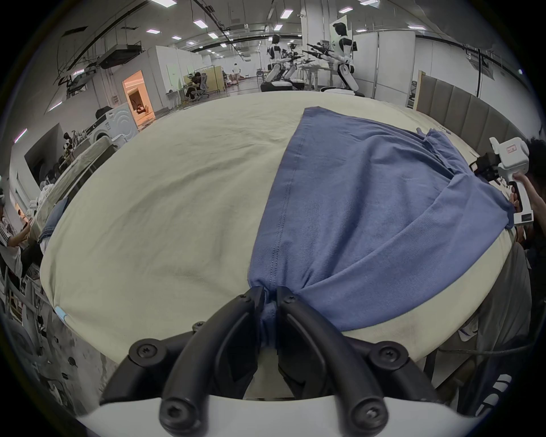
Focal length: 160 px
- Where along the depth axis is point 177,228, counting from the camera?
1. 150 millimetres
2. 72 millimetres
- 1
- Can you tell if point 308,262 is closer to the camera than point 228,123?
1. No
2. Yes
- 2
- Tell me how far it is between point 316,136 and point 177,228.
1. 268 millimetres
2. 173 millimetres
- 1
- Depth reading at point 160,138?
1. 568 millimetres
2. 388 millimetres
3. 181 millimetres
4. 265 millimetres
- 2
